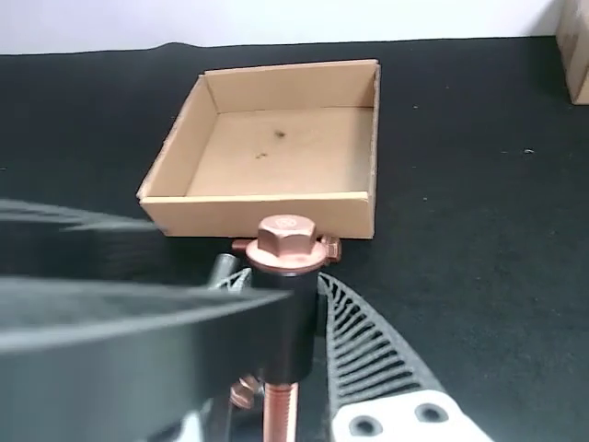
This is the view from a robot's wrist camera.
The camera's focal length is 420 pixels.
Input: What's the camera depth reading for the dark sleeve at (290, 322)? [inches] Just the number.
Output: 4.5
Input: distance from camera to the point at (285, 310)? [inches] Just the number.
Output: 4.4
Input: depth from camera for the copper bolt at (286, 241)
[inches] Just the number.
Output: 4.3
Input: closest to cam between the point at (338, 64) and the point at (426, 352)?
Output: point at (426, 352)
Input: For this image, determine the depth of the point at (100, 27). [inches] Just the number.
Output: 20.5
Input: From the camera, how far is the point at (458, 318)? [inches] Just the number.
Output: 9.6
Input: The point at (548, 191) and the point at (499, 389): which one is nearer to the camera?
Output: point at (499, 389)
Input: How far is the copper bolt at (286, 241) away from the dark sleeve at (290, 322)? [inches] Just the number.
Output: 0.9
